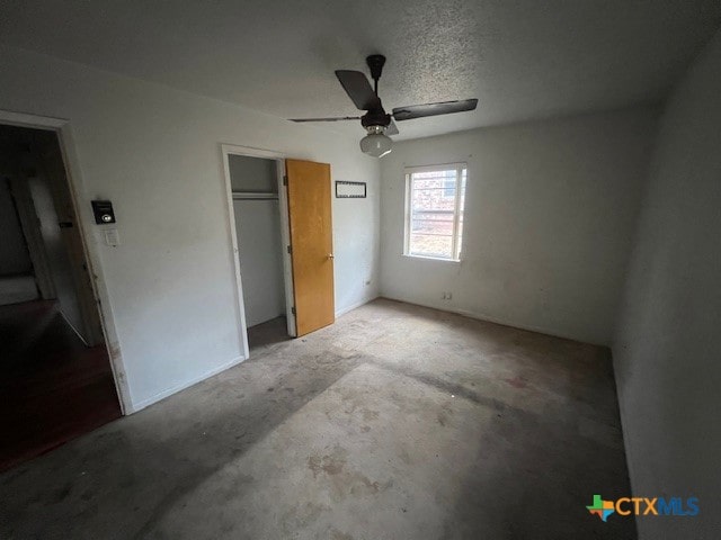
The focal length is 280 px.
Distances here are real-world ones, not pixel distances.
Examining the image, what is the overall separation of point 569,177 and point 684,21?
1.79 meters

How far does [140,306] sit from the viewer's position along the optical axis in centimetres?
216

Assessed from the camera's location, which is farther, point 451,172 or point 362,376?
point 451,172

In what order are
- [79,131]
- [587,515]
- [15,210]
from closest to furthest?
1. [587,515]
2. [79,131]
3. [15,210]

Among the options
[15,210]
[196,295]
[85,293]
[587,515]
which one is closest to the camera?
[587,515]

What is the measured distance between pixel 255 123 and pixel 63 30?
53.5 inches

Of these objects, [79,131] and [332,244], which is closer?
[79,131]

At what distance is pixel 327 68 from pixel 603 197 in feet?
9.57

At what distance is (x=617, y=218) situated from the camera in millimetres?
2834

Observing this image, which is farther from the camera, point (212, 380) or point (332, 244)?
point (332, 244)

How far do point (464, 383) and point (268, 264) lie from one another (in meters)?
2.71

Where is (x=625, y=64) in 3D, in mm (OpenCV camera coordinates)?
(1680, -1302, 1799)

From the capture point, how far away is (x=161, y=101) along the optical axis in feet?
6.89

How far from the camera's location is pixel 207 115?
2350mm

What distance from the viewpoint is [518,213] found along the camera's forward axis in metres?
3.36

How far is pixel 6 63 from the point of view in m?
1.53

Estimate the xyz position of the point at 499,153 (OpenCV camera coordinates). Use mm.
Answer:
(1644, -1377, 3355)

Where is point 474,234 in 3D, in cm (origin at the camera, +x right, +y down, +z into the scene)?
(149, -46, 371)

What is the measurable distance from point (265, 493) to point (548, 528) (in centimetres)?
146

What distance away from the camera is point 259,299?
3777 millimetres

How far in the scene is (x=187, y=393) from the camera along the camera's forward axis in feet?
8.00

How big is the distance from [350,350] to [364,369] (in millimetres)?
400

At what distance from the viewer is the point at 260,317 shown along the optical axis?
12.6ft
